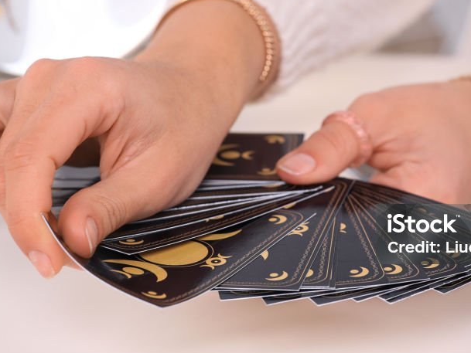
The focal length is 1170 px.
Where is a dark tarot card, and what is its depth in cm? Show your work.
Location: (186, 259)
Edges: (96, 276), (302, 219)
Apparent size = sqrt((302 - 96)^2 + (276 - 219)^2) = 214 px
Physical size: about 8.4 cm
Depth = focal length * physical size / apparent size = 1170 * 8.4 / 214 = 45.9 cm
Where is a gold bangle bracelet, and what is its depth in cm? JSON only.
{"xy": [256, 17], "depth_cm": 67.4}
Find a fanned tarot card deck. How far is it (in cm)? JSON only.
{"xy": [288, 236], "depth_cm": 48.9}
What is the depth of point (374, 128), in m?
0.592
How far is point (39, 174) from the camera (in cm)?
45.7
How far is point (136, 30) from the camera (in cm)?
82.6
